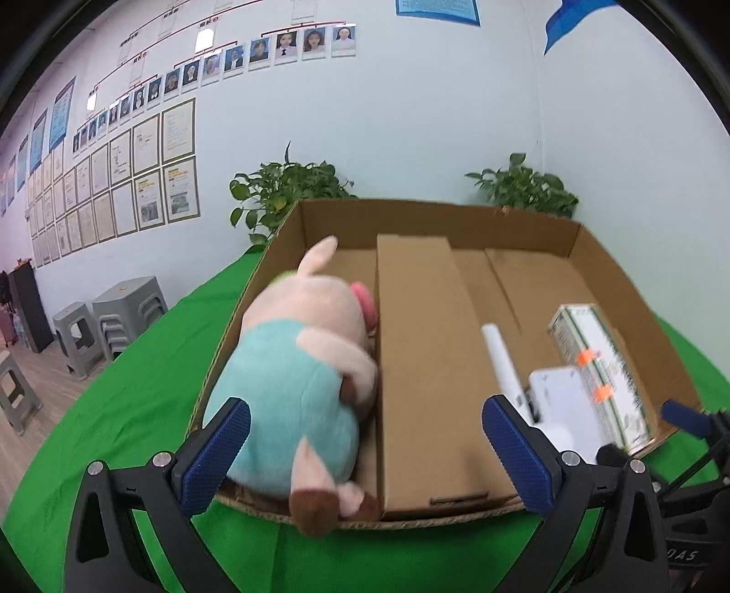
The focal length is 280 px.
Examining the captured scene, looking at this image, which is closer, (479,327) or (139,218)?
(479,327)

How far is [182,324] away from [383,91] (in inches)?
41.12

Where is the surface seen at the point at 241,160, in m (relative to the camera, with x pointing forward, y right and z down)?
(0.970, -0.520, -0.656)

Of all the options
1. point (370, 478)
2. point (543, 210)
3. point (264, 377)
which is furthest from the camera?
point (543, 210)

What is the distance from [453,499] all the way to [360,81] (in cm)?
121.7

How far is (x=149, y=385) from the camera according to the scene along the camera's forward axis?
250 mm

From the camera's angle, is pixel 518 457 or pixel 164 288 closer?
pixel 518 457

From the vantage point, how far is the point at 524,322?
0.26 meters

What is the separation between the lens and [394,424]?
131 mm

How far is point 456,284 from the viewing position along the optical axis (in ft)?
0.69

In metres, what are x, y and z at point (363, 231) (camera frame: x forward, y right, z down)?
(0.344, -0.001, -0.106)

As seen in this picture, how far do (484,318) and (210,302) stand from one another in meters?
0.45

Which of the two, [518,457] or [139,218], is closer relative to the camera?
[518,457]

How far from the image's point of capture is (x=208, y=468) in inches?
2.57

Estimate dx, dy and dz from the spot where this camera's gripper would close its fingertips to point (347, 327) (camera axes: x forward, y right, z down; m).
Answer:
(0.025, -0.009, -0.028)

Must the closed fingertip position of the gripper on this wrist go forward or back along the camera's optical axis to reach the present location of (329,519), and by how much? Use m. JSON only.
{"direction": "back", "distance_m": 0.036}

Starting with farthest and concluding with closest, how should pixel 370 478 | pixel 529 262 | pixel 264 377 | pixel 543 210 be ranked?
pixel 543 210
pixel 529 262
pixel 370 478
pixel 264 377

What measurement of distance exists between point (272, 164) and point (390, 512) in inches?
42.48

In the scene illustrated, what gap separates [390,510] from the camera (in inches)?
3.96

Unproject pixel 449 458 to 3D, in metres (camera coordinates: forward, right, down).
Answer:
(0.118, 0.040, 0.068)

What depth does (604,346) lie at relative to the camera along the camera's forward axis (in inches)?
8.66

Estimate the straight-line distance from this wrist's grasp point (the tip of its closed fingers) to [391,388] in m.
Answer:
0.02

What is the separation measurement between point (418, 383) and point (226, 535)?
0.16 m

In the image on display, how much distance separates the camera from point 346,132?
0.92m

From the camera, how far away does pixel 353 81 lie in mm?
809

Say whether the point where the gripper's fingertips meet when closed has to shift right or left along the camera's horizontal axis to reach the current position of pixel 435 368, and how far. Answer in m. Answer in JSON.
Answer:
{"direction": "right", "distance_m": 0.041}

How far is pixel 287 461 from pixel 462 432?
85mm
